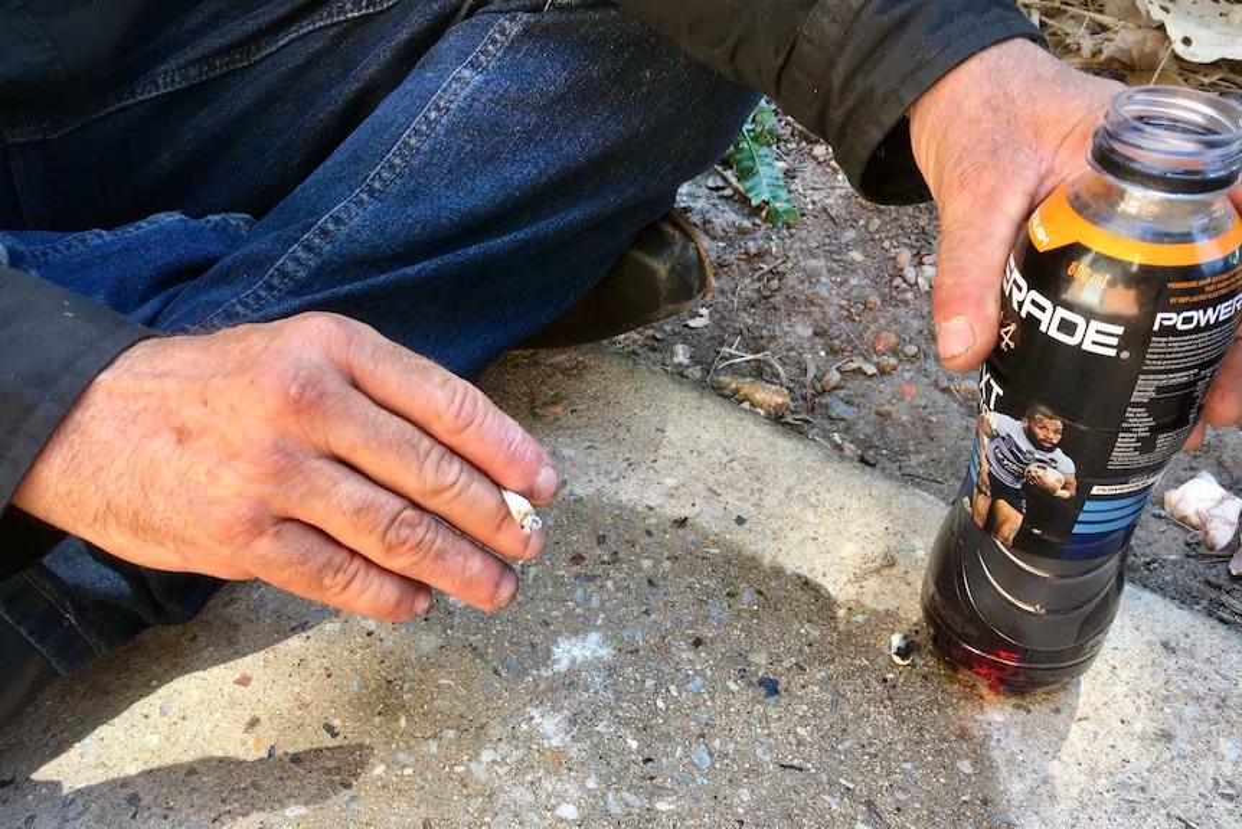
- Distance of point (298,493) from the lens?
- 46.7 centimetres
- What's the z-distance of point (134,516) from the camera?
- 48.1 centimetres
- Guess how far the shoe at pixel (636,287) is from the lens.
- 69.0 centimetres
